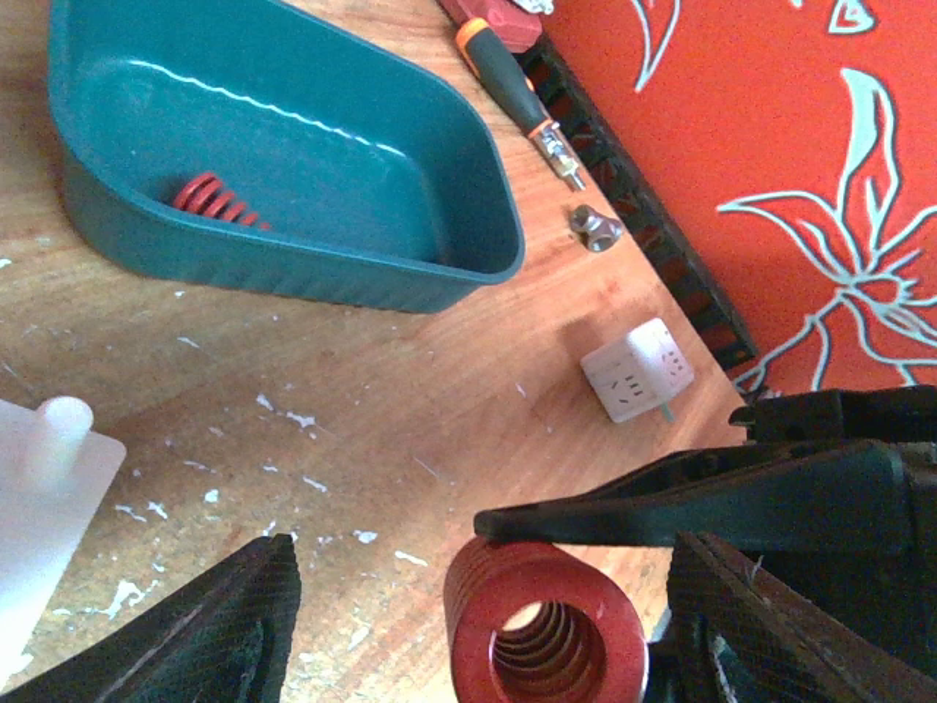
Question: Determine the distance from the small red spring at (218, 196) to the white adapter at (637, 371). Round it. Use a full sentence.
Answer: Between the small red spring at (218, 196) and the white adapter at (637, 371), the distance is 29 cm.

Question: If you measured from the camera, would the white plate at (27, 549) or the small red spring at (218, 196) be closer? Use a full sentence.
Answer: Comparing the white plate at (27, 549) with the small red spring at (218, 196), the nearer to the camera is the white plate.

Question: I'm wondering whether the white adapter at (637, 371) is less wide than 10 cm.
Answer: Yes.

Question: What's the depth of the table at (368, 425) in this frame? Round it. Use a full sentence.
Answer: Seen from the camera, the table at (368, 425) lies at a depth of 31 cm.

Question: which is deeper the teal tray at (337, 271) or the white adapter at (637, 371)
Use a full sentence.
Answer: Measured from the camera, the farther of the teal tray at (337, 271) and the white adapter at (637, 371) is the white adapter.

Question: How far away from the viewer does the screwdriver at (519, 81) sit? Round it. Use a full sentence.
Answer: The z-distance from the camera to the screwdriver at (519, 81) is 54 cm.

